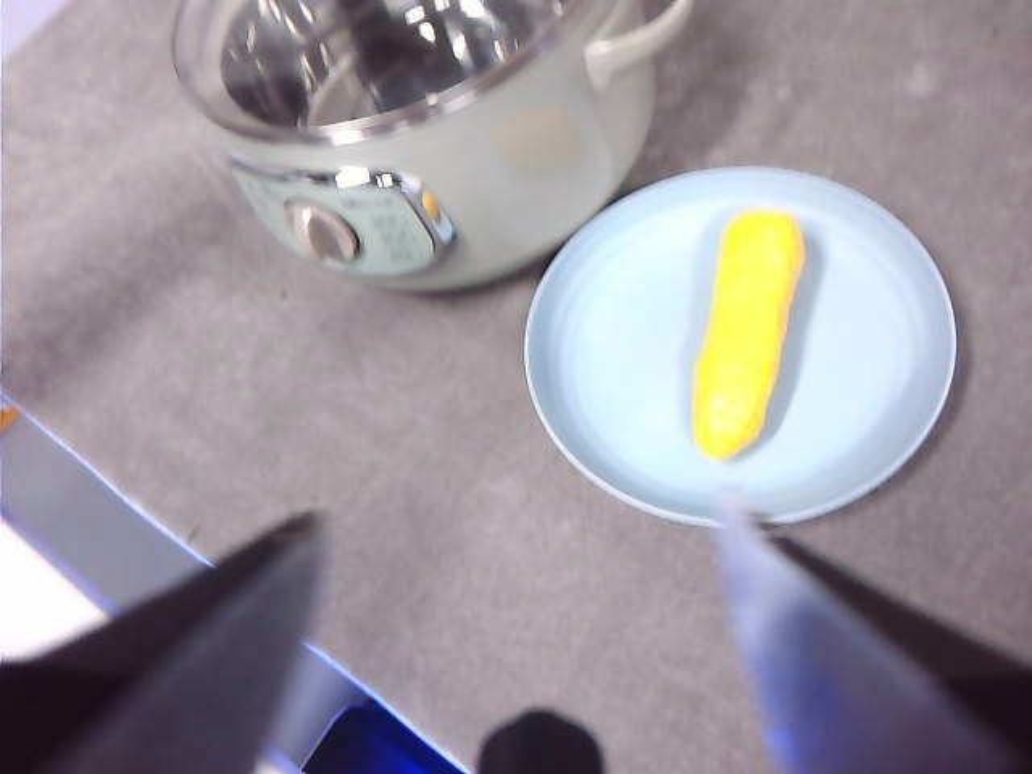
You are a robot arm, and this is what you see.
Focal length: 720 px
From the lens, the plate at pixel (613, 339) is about 0.39 meters away.
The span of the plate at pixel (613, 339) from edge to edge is 0.20 meters.
